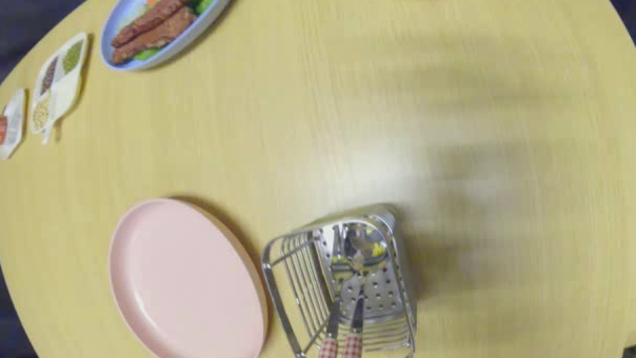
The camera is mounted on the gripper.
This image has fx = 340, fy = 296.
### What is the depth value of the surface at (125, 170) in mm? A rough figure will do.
349

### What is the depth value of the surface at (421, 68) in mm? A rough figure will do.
263

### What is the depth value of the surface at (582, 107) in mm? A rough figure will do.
221

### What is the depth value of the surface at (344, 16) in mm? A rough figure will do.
283

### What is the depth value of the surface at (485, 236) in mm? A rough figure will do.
240

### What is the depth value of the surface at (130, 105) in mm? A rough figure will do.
353

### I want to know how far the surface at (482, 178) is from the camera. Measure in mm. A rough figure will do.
244

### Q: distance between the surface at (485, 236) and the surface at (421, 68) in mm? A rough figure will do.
168

